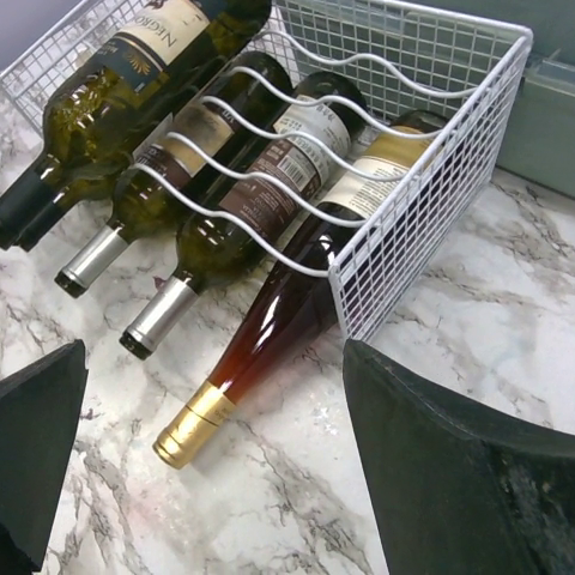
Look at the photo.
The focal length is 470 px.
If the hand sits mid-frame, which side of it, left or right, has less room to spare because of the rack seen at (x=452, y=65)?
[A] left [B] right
B
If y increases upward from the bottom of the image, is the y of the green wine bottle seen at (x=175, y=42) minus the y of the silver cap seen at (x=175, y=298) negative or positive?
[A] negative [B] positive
B
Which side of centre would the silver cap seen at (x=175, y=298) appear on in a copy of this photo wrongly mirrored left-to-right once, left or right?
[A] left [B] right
B
